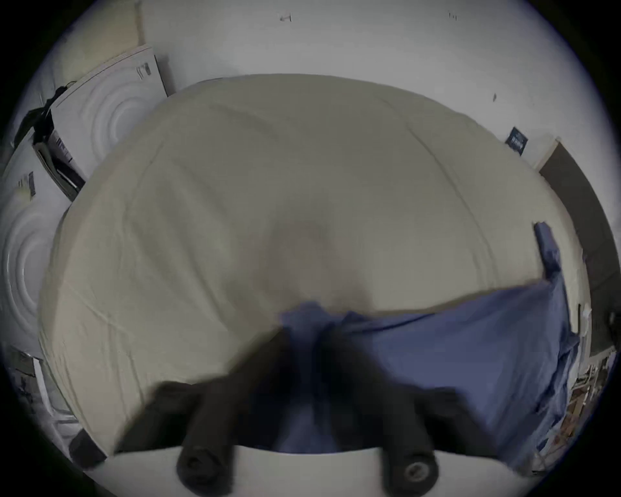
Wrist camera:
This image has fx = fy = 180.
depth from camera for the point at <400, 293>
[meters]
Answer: 0.126 meters
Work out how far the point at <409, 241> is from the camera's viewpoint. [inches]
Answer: 5.7 inches
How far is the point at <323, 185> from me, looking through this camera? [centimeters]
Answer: 16.9 centimeters
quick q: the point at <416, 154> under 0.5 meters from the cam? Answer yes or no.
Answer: yes
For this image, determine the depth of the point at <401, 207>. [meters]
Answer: 0.162 meters
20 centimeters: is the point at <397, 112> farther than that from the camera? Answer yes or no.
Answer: yes
